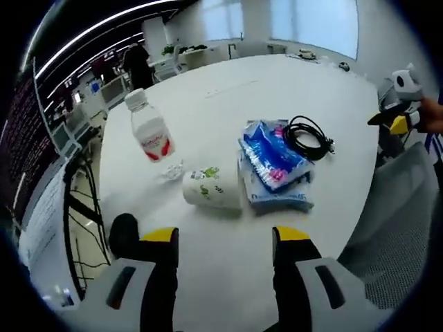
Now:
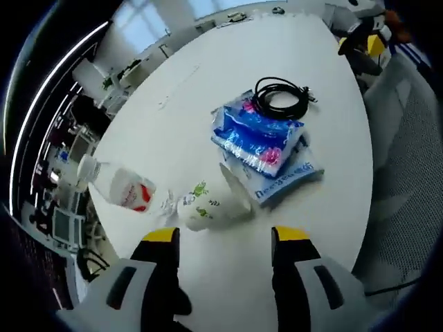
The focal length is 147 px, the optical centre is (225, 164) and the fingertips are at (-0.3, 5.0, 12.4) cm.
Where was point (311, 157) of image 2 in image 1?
[308, 191]
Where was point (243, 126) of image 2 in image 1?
[268, 143]
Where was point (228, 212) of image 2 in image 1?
[224, 201]
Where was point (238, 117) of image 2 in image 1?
[268, 134]
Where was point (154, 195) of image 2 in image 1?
[170, 155]
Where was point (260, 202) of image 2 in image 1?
[252, 201]
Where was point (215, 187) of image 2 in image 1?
[226, 178]
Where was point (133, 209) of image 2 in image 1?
[147, 153]
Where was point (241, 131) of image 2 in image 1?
[264, 146]
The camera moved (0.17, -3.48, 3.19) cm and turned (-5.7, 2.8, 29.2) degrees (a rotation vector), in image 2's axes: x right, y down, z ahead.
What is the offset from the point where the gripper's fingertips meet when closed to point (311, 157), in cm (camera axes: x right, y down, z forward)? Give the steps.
Match in image 1: (308, 191)
Lens distortion: large, but it has little effect on this depth
Corrected for the turn = (308, 191) rotated by (5.7, -2.8, -29.2) degrees = (298, 135)
Disparity in y = 135 - 157 = -22 px
Pixels from centre = 135 - 164 = -29 px
Depth = (focal length × move down - pixels from centre × move ahead) / disparity = (147 × (-3.48) - (-29) × 3.19) / (-22) = (-511.56 - (-92.51)) / (-22) = -419.05 / (-22) = 19.0 cm
Right of the camera ≈ 12.8 cm
Down from the camera ≈ -1.1 cm
Offset = (right, down, depth) - fingertips = (12.8, -1.1, 19.0) - (-0.3, 5.0, 12.4) = (13.1, -6.1, 6.6) cm
Between the fingers? no
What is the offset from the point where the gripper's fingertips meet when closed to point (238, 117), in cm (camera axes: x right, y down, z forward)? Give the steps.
Match in image 1: (268, 134)
Lens distortion: small
Corrected for the turn = (268, 134) rotated by (5.7, -2.8, -29.2) degrees = (238, 103)
Disparity in y = 103 - 117 = -14 px
Pixels from centre = 103 - 164 = -61 px
Depth = (focal length × move down - pixels from centre × move ahead) / disparity = (147 × (-3.48) - (-61) × 3.19) / (-14) = (-511.56 - (-194.59)) / (-14) = -316.97 / (-14) = 22.6 cm
Right of the camera ≈ 2.1 cm
Down from the camera ≈ -7.6 cm
Offset = (right, down, depth) - fingertips = (2.1, -7.6, 22.6) - (-0.3, 5.0, 12.4) = (2.4, -12.6, 10.2) cm
Between the fingers? no
